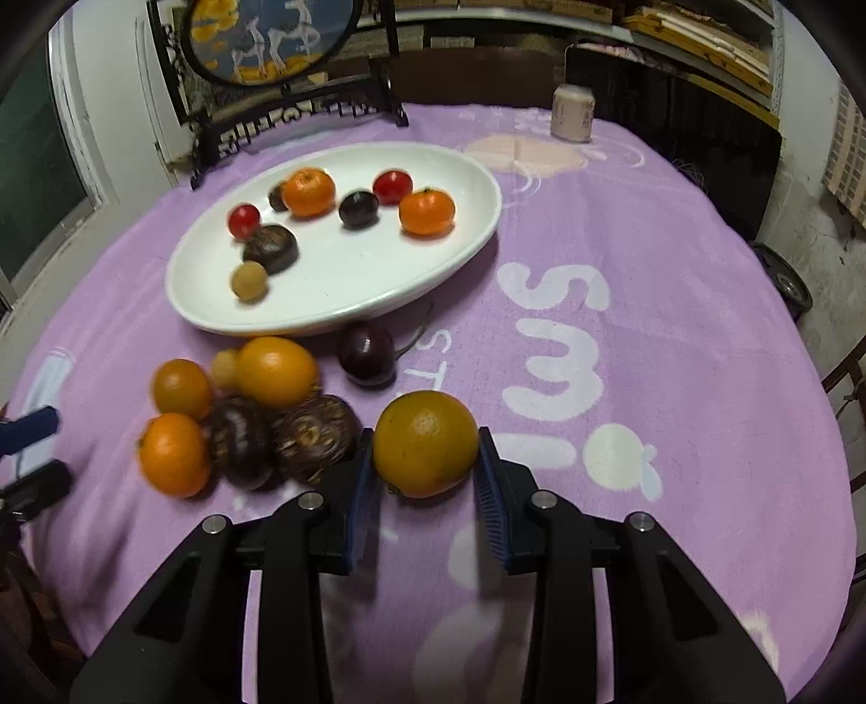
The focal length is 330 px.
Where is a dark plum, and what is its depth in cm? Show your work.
Pixel: (367, 353)
Opposite edges: (366, 389), (368, 323)
Span in pixels = √((368 - 366)² + (389 - 323)²) = 66 px
Real span ≈ 3.0 cm
Depth = focal length × real span / span in pixels = 330 × 3.0 / 66 = 15.0 cm
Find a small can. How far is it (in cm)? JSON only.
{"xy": [572, 112], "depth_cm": 35.7}
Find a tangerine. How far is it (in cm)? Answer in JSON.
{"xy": [174, 454], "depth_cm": 10.5}
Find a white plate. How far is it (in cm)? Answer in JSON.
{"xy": [466, 163], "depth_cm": 24.4}
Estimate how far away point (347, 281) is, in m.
0.200
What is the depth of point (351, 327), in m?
0.151
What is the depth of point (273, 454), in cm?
12.0
